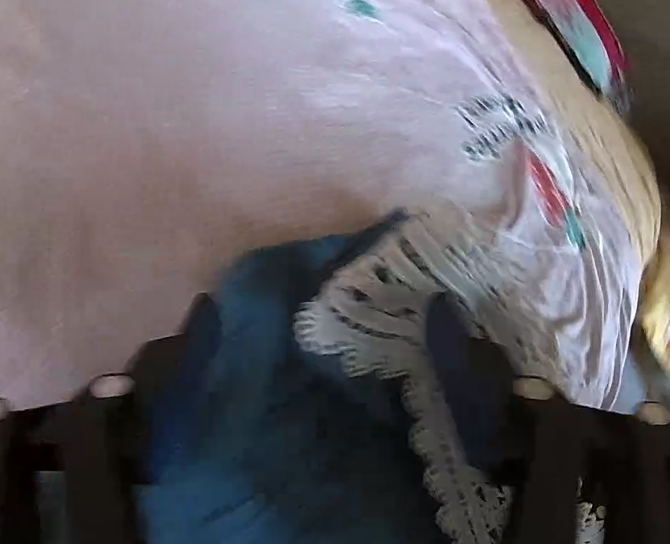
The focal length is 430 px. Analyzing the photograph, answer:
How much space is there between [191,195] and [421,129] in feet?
0.616

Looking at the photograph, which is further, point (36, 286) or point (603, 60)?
point (603, 60)

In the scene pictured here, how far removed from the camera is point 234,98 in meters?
0.207

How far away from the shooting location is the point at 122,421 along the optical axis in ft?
0.226

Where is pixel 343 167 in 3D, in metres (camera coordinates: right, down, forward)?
(0.005, -0.058, 0.234)

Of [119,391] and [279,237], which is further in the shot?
[279,237]

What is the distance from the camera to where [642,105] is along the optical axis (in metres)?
1.056

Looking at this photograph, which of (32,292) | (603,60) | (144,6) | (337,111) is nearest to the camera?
(32,292)

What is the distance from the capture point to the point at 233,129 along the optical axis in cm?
19.9

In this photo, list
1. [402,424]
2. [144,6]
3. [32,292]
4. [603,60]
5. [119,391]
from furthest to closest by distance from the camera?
[603,60]
[144,6]
[402,424]
[32,292]
[119,391]

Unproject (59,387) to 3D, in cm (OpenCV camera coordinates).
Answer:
(-8.7, 4.1, 11.7)

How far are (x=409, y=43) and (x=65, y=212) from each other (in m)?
0.318

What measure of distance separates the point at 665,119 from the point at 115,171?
4.957 ft

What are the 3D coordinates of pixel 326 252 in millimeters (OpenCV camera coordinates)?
(-3, -8, 175)

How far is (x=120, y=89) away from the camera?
0.167 metres

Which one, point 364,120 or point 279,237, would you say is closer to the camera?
point 279,237

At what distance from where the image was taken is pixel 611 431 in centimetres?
6.9

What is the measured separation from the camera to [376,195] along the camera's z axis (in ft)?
0.791

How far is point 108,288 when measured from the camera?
0.457 feet

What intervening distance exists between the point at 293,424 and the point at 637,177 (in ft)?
2.849

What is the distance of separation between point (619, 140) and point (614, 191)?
1.155 ft

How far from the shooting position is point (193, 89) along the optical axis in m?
0.193

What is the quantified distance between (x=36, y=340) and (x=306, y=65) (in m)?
0.220
